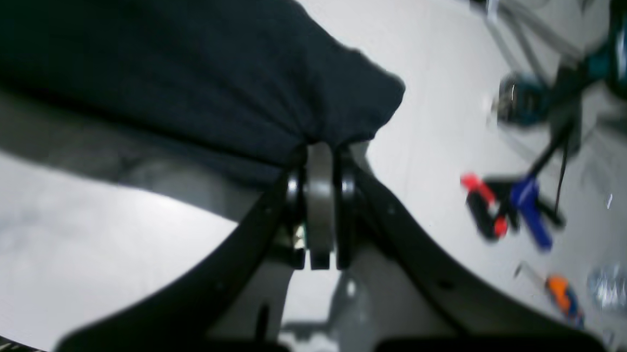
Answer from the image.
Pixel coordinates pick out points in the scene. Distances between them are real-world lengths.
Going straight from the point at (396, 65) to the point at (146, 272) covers 433mm.
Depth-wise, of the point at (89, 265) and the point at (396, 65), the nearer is the point at (89, 265).
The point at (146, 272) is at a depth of 351mm.
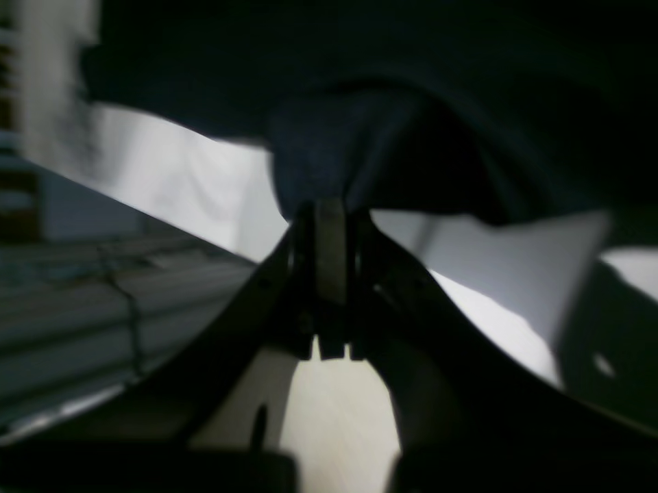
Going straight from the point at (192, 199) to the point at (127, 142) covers 150mm.
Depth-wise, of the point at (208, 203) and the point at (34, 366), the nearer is the point at (34, 366).
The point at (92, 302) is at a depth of 275mm.
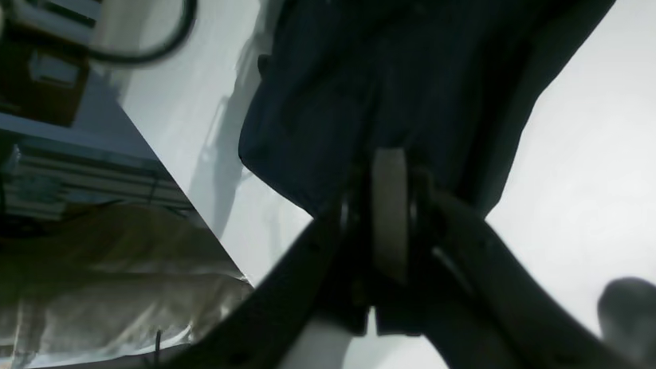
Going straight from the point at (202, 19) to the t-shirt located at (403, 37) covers 324mm.
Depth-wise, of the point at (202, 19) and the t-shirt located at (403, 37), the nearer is the t-shirt located at (403, 37).
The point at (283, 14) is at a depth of 423mm.
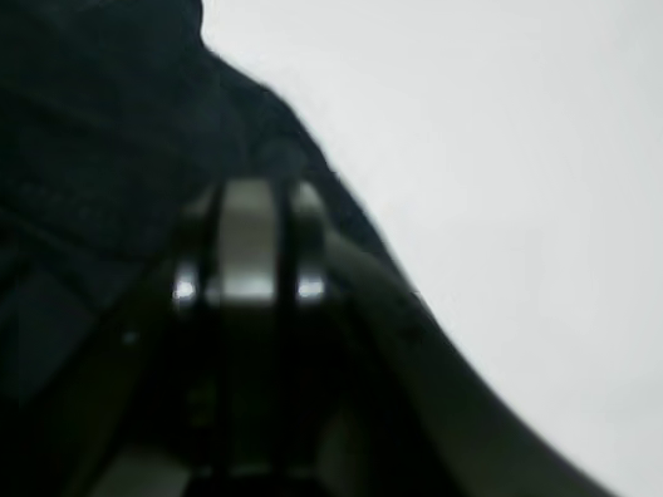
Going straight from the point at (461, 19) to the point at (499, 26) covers 17mm.
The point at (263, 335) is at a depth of 94mm.
